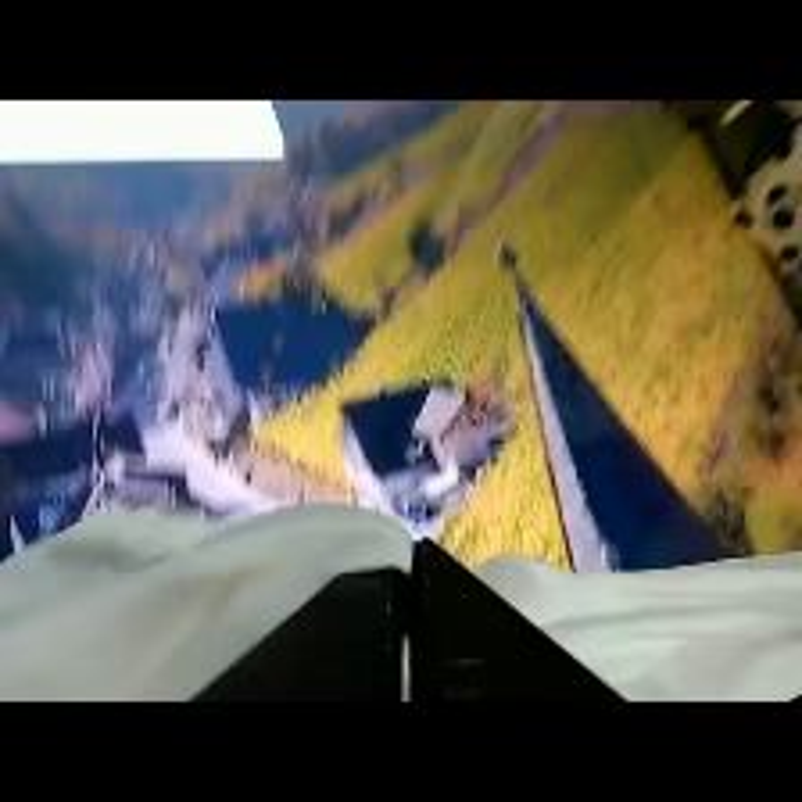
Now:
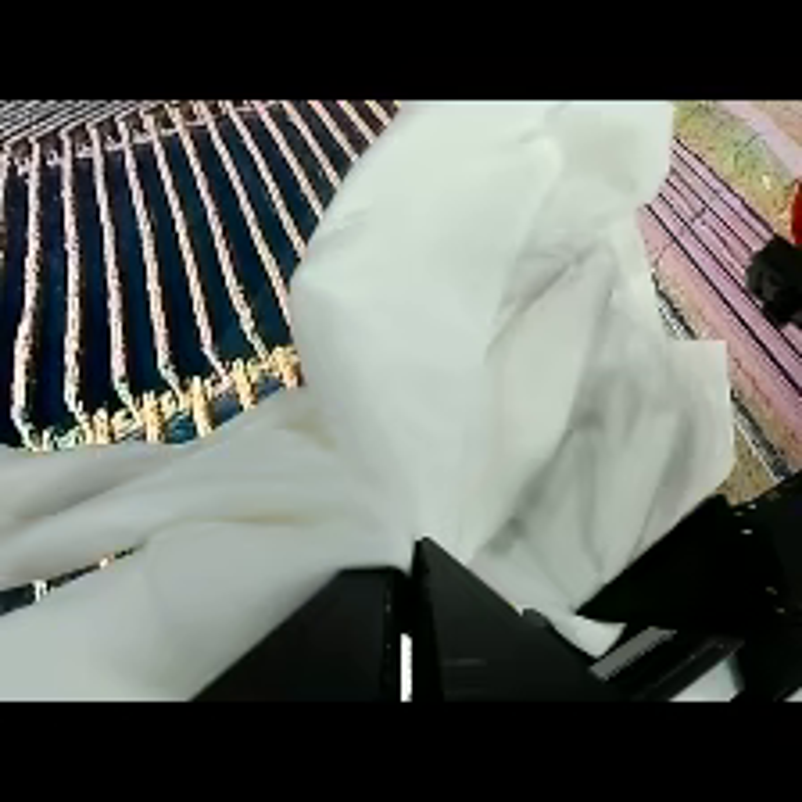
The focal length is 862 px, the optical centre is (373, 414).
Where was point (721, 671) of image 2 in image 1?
out of view
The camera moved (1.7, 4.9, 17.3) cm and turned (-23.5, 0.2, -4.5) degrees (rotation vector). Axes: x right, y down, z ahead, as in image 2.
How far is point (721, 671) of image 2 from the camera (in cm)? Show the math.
Same point in image 1: out of view, so can't triangulate
Estimated depth ≈ 52.2 cm
